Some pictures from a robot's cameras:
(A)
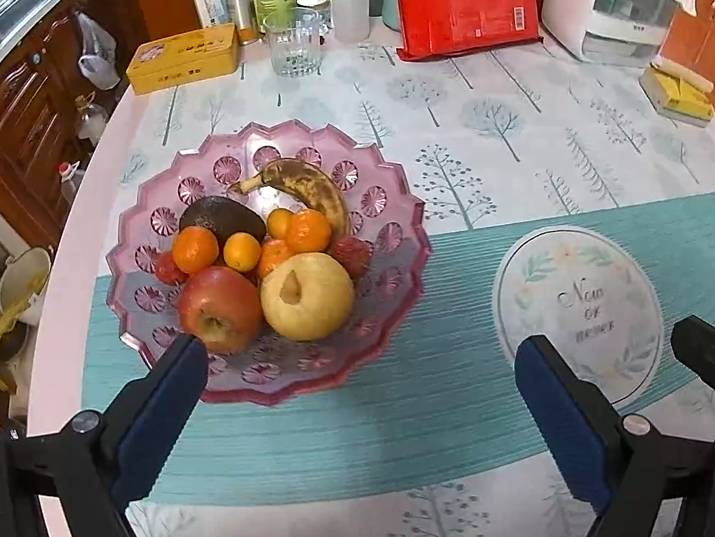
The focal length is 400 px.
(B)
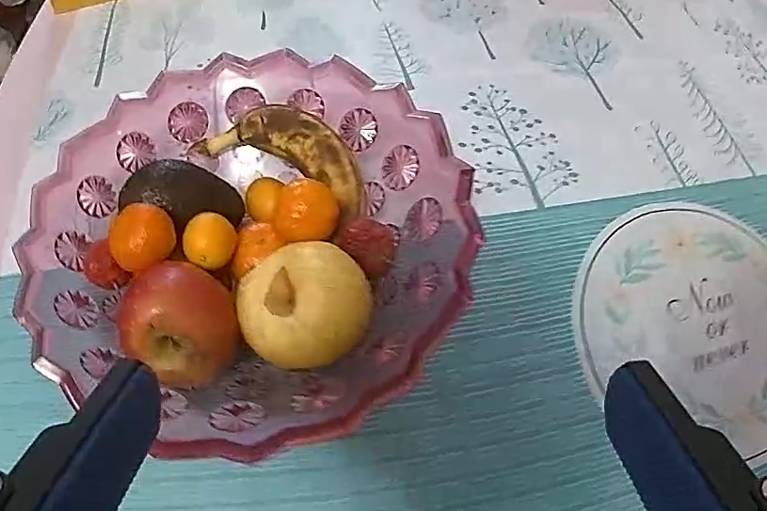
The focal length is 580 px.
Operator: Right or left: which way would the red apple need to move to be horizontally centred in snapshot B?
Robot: right
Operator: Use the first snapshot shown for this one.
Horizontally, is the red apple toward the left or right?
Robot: left
